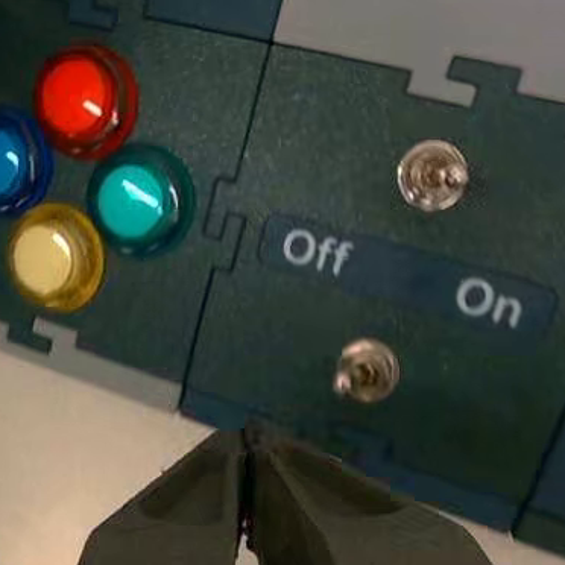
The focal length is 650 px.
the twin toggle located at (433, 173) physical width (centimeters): 1.7
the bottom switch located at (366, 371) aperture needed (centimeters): 1.7
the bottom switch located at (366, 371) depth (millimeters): 178
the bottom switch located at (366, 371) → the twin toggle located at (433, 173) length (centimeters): 5.5
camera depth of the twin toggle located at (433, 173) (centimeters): 16.4
